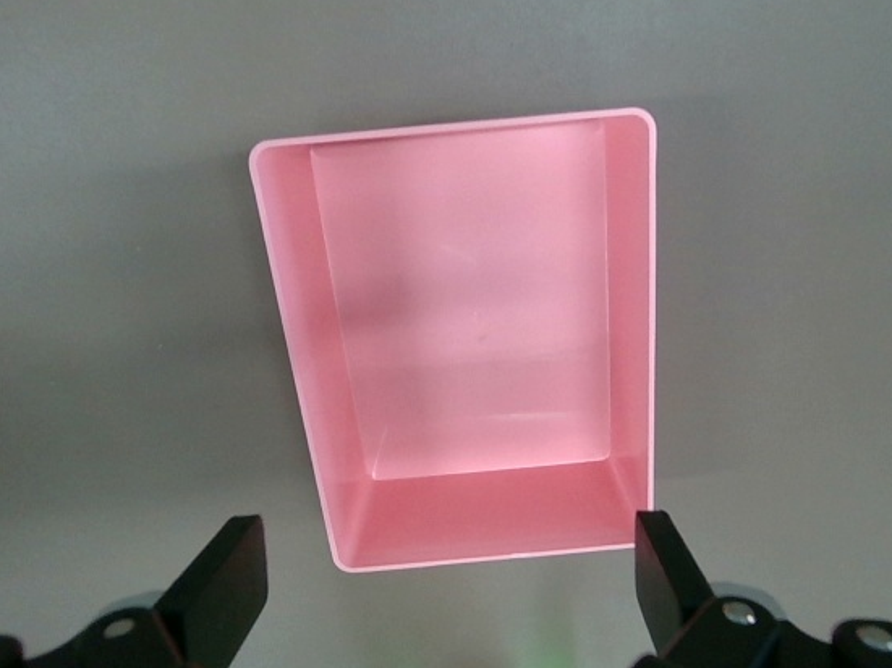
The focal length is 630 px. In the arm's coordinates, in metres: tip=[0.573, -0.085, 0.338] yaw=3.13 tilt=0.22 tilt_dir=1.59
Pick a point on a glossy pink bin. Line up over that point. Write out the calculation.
Glossy pink bin: at (462, 264)
Spot straight below the gripper: (470, 230)
Offset right in the picture ~ -0.008 m
Offset up in the picture ~ -0.028 m
Picture right, in the arm's axes = (cos(yaw), sin(yaw)) = (cos(3.13), sin(3.13)) = (-1.000, 0.012)
Picture up, in the arm's axes = (-sin(yaw), cos(yaw)) = (-0.012, -1.000)
Move = offset right * picture right + offset up * picture up = -0.008 * (-1.000, 0.012) + (-0.028) * (-0.012, -1.000) = (0.008, 0.028) m
New position = tip + move = (0.573, -0.085) + (0.008, 0.028) = (0.581, -0.057) m
Length of the move = sqrt(0.008**2 + 0.028**2) = 0.029 m
Already lined up (within 0.02 m)? 0.029 >= 0.02, so no
